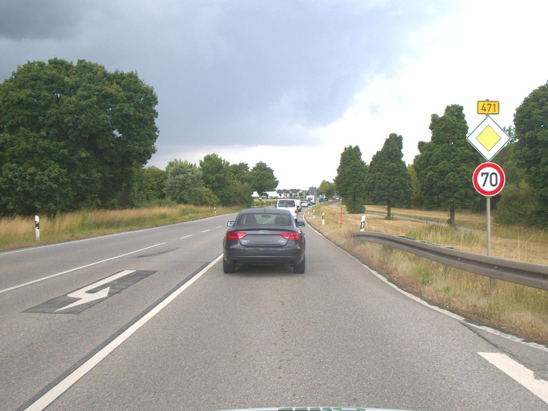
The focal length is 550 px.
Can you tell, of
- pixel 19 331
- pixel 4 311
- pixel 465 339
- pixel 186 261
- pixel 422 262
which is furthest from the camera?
pixel 186 261

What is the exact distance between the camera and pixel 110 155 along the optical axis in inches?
1382

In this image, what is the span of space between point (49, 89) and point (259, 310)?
30.7m

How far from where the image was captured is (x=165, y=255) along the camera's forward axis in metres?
16.6

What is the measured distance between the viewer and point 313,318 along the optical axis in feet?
24.5

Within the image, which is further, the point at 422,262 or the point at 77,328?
the point at 422,262

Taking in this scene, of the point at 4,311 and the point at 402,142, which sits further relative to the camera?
the point at 402,142

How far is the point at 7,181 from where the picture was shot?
106ft

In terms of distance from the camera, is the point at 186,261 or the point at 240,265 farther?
the point at 186,261

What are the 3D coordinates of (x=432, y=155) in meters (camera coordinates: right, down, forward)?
(13.76, -4.11, 47.59)

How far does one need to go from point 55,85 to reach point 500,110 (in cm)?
3056

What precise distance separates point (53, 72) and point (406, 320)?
34029 millimetres

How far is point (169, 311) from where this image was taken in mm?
8030

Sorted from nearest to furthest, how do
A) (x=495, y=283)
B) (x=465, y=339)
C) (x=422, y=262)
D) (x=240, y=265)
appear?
(x=465, y=339), (x=495, y=283), (x=240, y=265), (x=422, y=262)

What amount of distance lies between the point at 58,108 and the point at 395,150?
43797 mm

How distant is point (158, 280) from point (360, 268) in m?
4.90

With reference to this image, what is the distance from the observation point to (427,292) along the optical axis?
9301mm

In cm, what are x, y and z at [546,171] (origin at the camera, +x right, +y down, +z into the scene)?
(1472, -176, 2938)

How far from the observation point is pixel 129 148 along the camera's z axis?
116 feet

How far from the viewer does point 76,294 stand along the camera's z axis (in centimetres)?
935

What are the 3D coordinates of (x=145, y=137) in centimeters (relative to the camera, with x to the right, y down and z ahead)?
(-835, -422, 3633)

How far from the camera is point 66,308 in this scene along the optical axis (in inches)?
320

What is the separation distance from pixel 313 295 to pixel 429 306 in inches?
78.9
